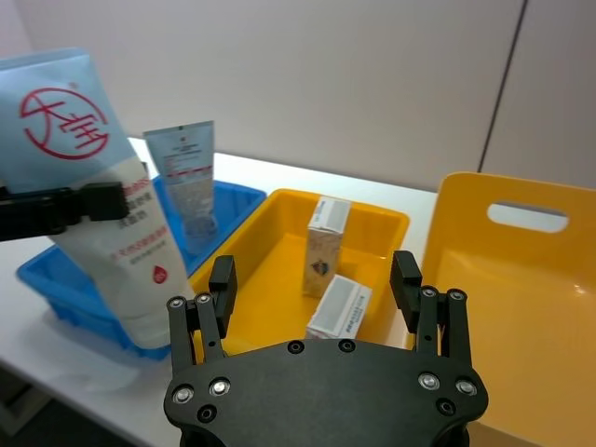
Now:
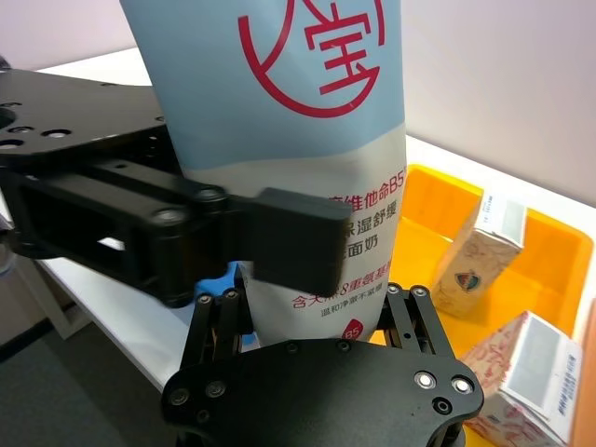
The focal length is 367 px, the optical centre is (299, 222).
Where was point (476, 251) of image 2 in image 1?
[315, 244]
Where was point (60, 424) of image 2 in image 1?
out of view
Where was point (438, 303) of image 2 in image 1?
[310, 291]
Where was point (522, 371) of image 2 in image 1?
[323, 312]
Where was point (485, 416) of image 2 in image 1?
hidden
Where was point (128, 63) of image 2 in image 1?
hidden
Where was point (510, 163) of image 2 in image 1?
[371, 172]
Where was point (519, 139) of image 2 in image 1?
[370, 152]
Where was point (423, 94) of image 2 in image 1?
[293, 130]
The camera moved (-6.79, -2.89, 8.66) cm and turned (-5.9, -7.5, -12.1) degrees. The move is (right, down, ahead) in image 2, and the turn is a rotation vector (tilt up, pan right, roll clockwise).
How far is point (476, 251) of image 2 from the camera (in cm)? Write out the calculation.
In image 1: (315, 244)
Lens distortion: small
Without the rotation = (315, 244) rotated by (5.9, 7.5, 12.1) degrees = (362, 214)
Shift in x = 362 - 476 = -114 px
Pixels from centre = 362 - 299 = 63 px
Depth = (focal length · move right - pixels from centre · move ahead) / shift = (367 · (-6.79) - 63 · 8.66) / (-114) = (-2491.93 - 545.58) / (-114) = -3037.51 / (-114) = 26.6 cm
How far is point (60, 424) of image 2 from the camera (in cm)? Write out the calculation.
In image 1: out of view, so can't triangulate
Depth ≈ 84.6 cm
